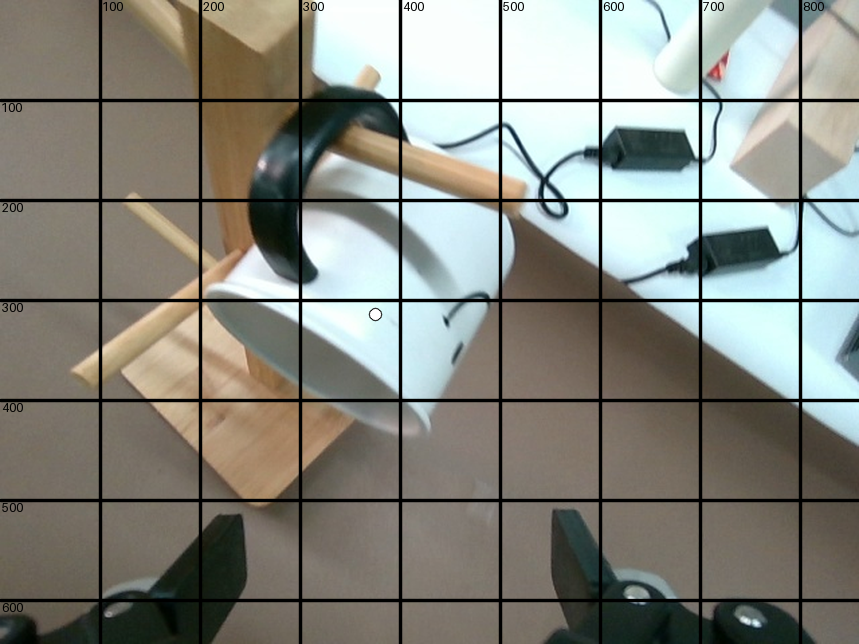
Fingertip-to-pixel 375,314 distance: 0.067 meters.
